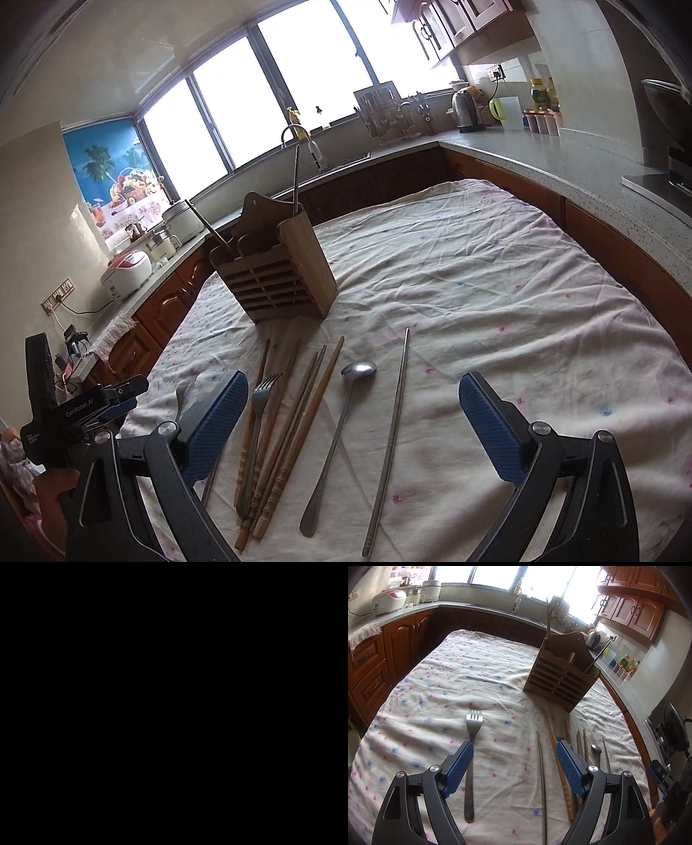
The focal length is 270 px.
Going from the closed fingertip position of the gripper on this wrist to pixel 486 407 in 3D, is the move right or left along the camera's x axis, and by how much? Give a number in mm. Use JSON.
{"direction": "right", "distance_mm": 49}

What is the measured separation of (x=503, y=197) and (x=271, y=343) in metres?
0.493

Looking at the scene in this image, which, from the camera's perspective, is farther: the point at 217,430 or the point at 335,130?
the point at 335,130

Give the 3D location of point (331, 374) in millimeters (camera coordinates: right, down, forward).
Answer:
(-21, 82, 273)

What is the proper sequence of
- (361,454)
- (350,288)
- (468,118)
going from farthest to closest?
(468,118) → (350,288) → (361,454)

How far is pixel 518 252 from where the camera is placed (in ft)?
0.987

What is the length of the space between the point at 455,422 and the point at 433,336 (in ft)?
0.326

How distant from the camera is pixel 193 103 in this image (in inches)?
59.36

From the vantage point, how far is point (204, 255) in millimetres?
1425

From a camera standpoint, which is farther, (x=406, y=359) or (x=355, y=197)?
(x=355, y=197)

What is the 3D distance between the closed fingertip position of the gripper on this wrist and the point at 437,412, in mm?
109

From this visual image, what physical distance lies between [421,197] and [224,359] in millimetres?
517

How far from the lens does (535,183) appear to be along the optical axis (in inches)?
16.64

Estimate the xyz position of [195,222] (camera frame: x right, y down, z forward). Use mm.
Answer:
(-1158, -554, 1673)

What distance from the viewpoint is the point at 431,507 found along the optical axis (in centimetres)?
13.1

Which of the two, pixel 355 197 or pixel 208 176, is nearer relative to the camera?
pixel 355 197

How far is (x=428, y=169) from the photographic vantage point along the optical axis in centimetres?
115.5

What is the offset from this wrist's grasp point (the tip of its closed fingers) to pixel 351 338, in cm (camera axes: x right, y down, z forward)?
(-0.2, 1.2, 17.7)

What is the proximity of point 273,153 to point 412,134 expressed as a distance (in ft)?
3.261

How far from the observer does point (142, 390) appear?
19.6 centimetres

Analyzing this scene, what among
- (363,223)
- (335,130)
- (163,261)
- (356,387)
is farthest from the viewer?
(335,130)

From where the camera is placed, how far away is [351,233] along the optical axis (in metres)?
0.560

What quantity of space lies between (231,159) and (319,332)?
2160 millimetres

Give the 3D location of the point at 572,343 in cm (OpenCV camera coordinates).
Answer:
(19.5, 4.1, 17.3)

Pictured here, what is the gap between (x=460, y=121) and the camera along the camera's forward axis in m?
1.063

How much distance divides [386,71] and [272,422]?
83.58 inches

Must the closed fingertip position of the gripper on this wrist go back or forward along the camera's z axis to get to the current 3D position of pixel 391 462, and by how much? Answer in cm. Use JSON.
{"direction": "forward", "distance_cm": 4.3}
